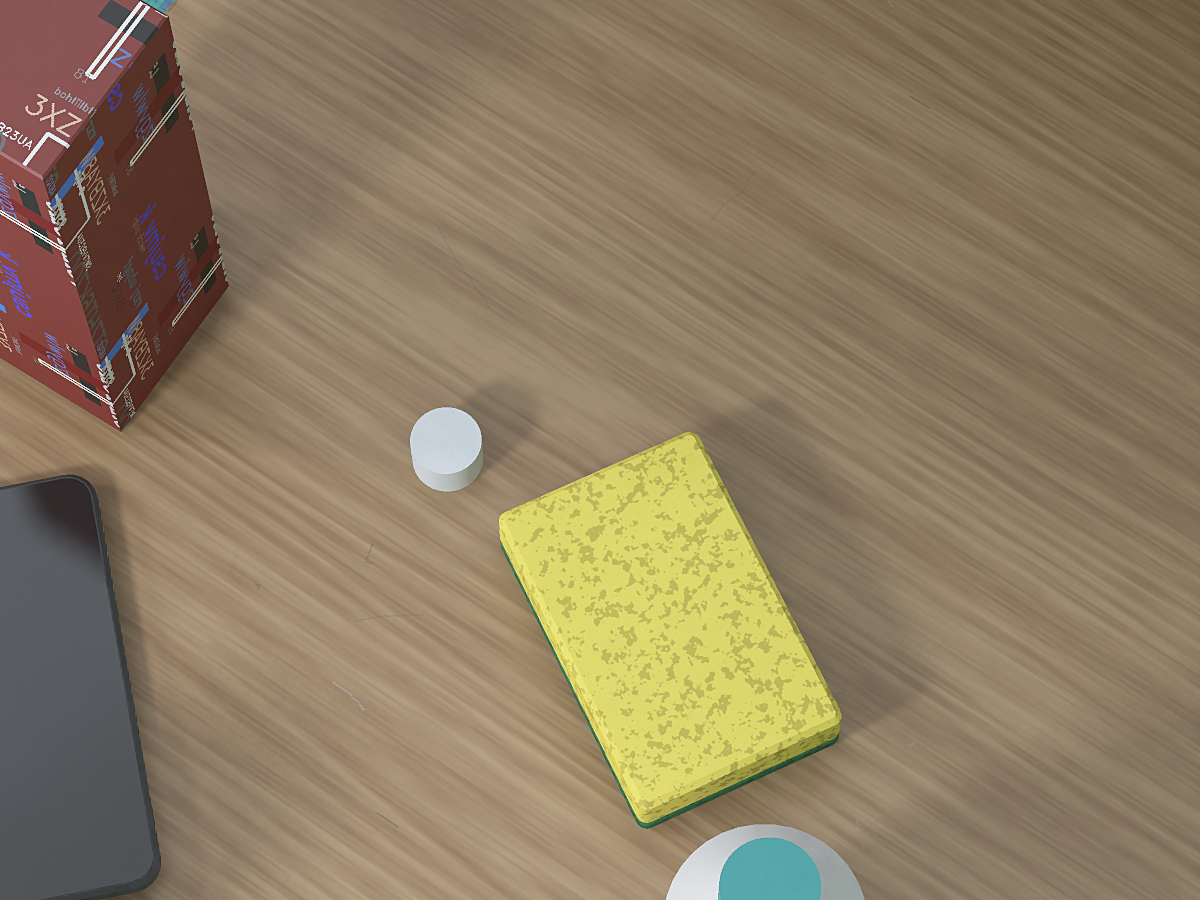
Let me check the distance from the sponge located at (669, 629) to the cap located at (446, 449). -> 0.10 m
depth of the sponge located at (669, 629) -> 1.36 m
Find the distance between the surface at (806, 693) and the surface at (43, 339). -> 0.28 m
